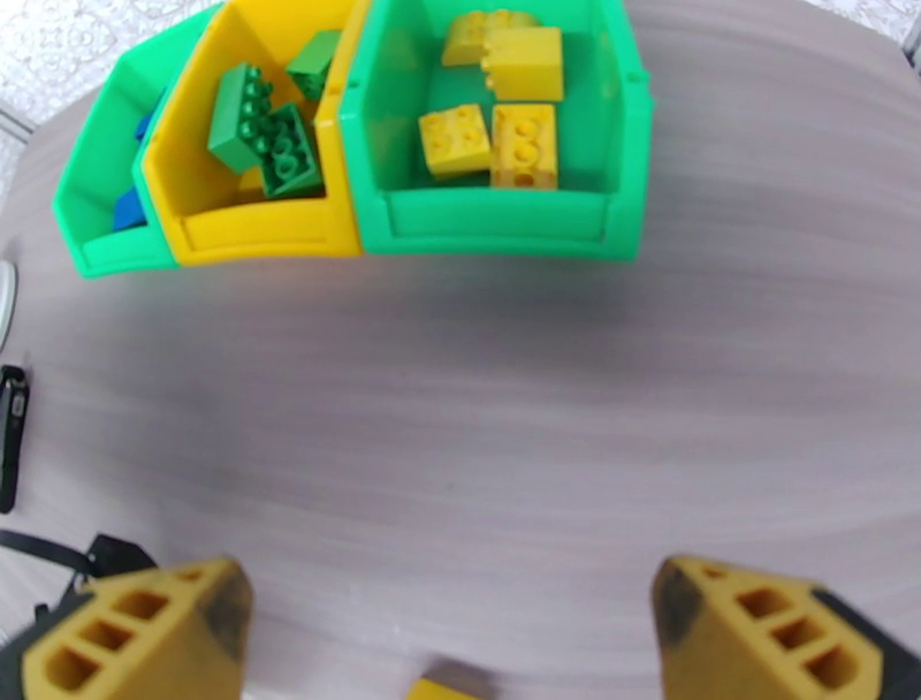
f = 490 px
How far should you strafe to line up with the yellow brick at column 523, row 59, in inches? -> Right by 1.3 inches
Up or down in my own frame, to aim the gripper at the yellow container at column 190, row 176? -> Up
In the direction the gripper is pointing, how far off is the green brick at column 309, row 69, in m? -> 0.234 metres
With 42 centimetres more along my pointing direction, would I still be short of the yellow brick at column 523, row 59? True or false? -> False
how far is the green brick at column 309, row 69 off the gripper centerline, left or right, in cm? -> Left by 9.1 centimetres
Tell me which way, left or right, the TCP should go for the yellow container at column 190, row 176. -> Left
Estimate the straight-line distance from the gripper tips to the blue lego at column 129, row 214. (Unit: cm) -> 31.3 centimetres
